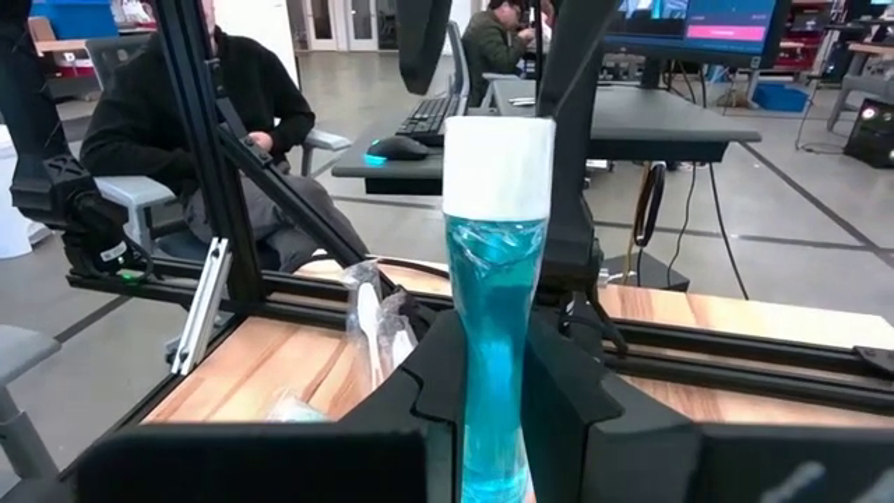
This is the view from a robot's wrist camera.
Let's figure out how wide the white cap seen at (499, 165) is.
(a) 0.4 in (b) 0.8 in

b

Work out how far the teal toothpaste tube seen at (492, 266) is from the white cap seen at (499, 165). Use inches.

0.8 in

